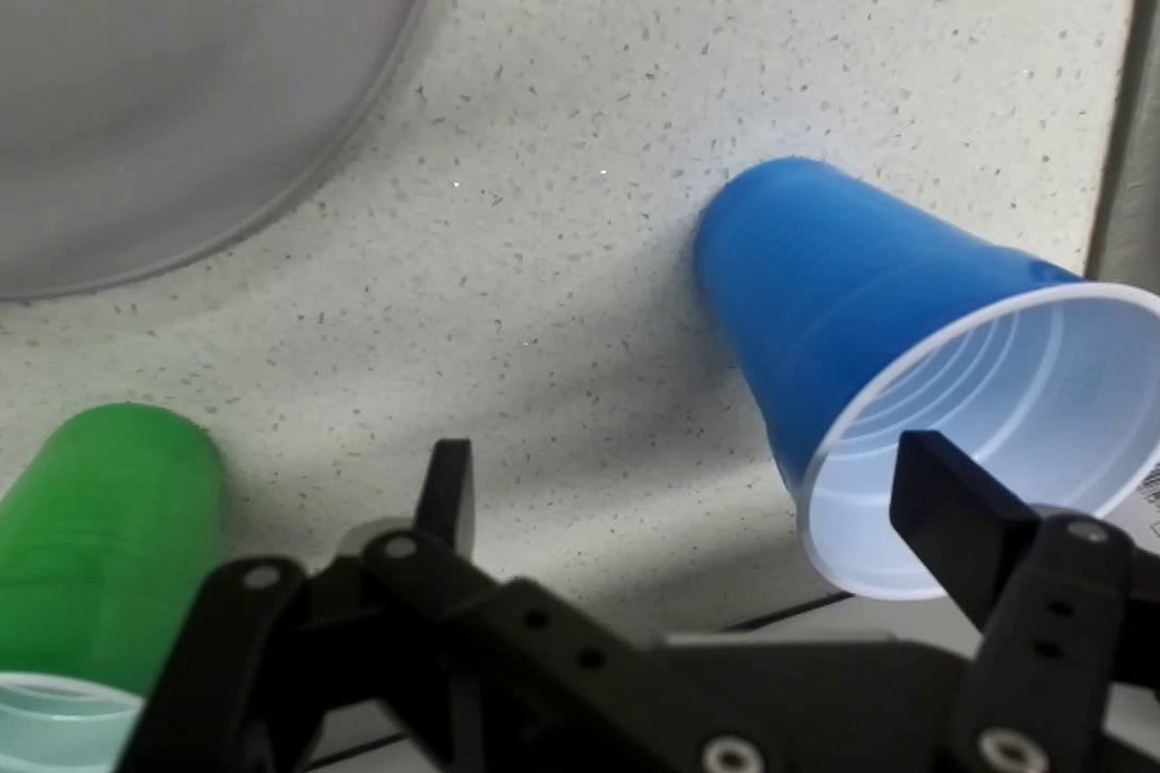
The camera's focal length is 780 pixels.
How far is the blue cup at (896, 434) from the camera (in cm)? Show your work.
Actual size ≈ 8.7 cm
Endpoints: (836, 586), (975, 237)
Size in the image = √((975 − 836)² + (586 − 237)²) = 376 px
Distance from the camera = focal length × actual size ÷ size in the image = 780 × 8.7 ÷ 376 = 18.0 cm
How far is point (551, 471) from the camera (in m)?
0.315
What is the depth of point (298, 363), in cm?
26.7
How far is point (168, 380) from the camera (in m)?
0.262
